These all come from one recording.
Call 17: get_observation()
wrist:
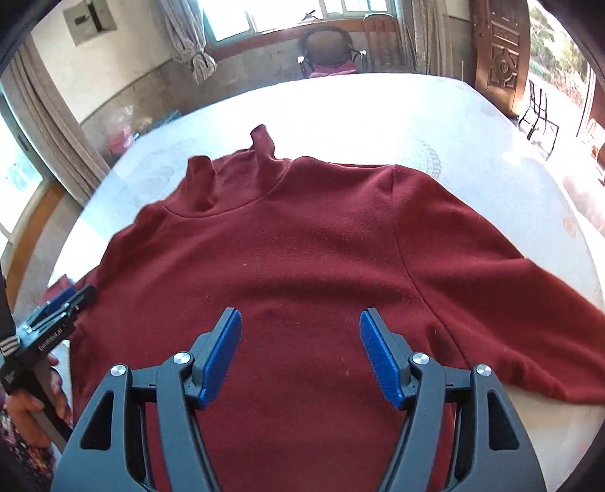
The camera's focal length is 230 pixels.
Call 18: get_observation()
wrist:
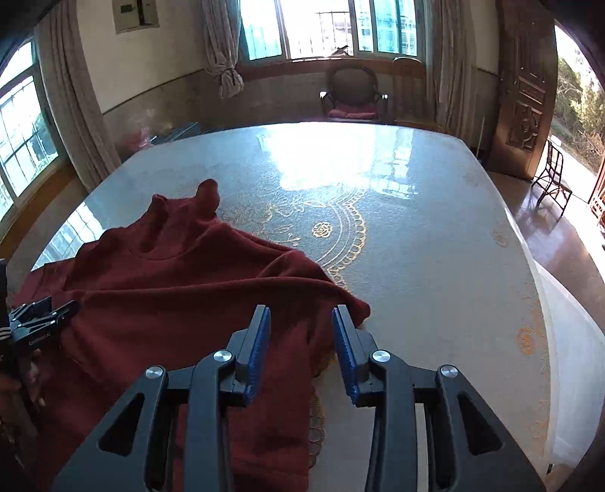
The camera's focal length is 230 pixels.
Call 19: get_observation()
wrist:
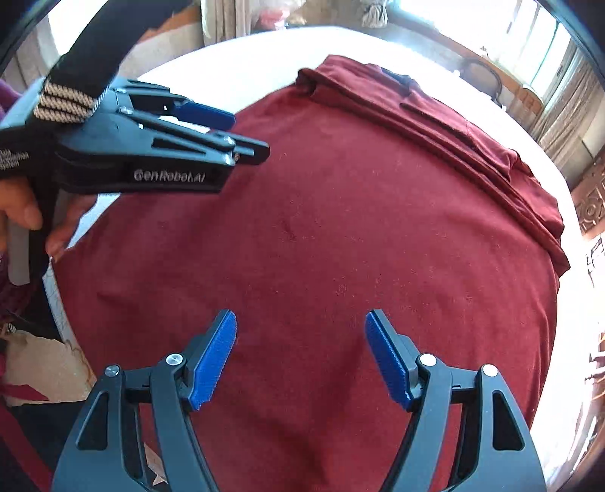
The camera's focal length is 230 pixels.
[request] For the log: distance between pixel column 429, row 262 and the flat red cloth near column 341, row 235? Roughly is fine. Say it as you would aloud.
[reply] eight centimetres
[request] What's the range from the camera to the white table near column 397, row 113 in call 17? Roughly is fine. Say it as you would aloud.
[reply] twenty-eight centimetres
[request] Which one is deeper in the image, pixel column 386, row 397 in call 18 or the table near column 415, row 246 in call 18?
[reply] the table near column 415, row 246 in call 18
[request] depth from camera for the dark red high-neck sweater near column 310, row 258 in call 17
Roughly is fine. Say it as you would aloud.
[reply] eighteen centimetres
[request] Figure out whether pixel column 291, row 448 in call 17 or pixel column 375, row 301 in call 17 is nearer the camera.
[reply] pixel column 291, row 448 in call 17
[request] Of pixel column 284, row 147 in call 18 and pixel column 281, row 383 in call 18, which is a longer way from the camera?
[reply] pixel column 284, row 147 in call 18
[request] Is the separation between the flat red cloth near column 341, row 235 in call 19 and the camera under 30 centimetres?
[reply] yep
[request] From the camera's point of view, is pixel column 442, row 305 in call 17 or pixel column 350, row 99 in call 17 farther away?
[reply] pixel column 350, row 99 in call 17
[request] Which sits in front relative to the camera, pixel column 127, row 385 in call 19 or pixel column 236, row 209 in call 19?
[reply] pixel column 127, row 385 in call 19
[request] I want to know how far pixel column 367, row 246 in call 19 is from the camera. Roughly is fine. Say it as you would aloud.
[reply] seventeen centimetres
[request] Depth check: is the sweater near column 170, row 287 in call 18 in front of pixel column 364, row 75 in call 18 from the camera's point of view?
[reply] yep
